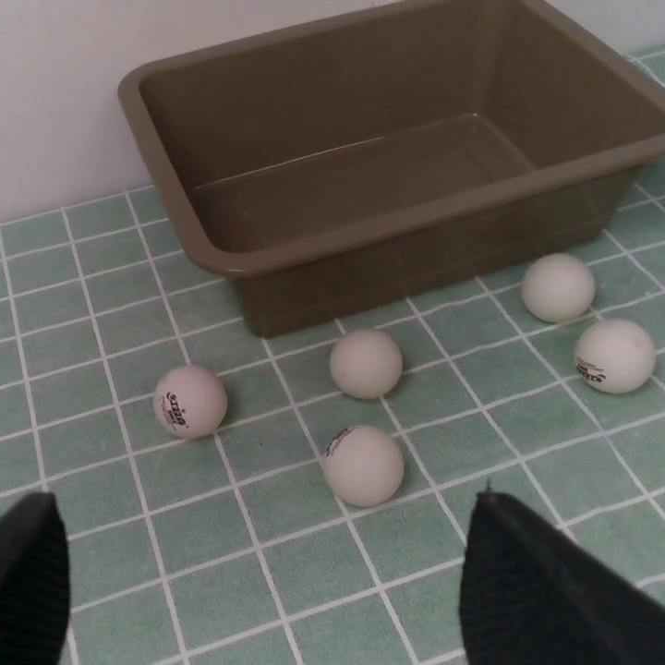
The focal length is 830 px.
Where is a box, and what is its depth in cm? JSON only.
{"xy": [397, 146], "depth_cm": 63.5}
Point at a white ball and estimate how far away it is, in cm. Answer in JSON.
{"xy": [615, 344], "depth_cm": 43.7}
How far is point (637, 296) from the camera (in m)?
0.507
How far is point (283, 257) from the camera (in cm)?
42.3
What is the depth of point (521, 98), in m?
0.604
